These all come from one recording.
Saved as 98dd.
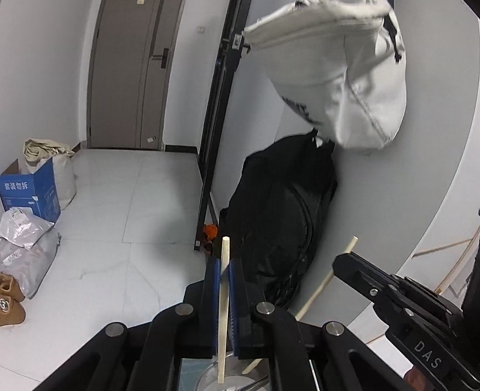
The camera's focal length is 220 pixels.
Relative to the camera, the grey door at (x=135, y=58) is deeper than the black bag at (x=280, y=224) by 1.32 m.
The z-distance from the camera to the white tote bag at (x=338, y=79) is 0.22 m.
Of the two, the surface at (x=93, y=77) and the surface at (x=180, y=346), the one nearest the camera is the surface at (x=180, y=346).
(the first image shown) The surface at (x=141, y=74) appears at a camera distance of 1.79 m.
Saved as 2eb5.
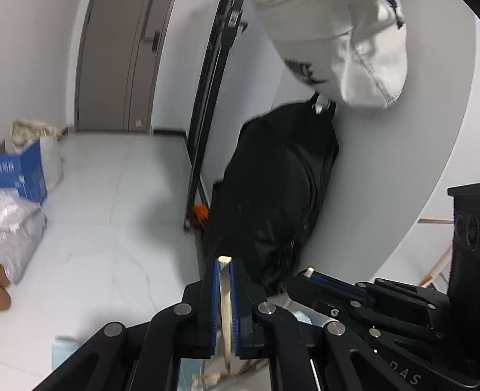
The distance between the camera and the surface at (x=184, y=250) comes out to 0.99 m.
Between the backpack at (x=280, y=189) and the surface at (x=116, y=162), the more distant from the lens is the surface at (x=116, y=162).
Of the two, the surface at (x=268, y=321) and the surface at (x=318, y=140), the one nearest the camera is the surface at (x=268, y=321).
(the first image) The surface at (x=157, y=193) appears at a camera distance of 1.53 m.
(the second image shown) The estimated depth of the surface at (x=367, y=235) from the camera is 0.33 m.
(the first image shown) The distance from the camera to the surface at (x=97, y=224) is 1.08 m.
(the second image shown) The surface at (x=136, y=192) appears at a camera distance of 1.27 m.
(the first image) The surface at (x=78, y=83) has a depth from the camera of 1.53 m.
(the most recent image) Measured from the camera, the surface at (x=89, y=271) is 0.72 m away.
